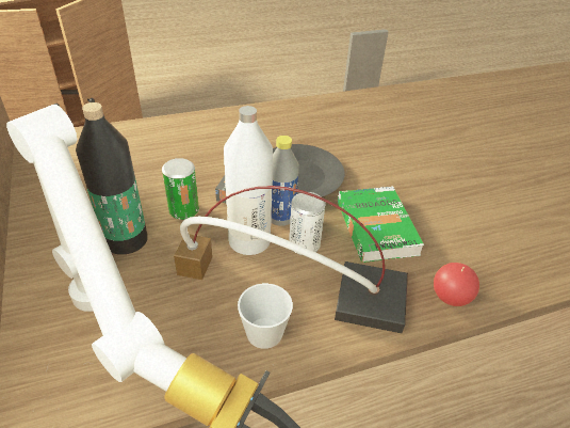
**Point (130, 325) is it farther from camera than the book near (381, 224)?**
nope

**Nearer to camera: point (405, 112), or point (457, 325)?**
point (457, 325)

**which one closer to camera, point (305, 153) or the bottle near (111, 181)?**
the bottle near (111, 181)

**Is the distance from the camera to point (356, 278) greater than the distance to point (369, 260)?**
nope

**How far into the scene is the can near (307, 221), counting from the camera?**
96.1 centimeters

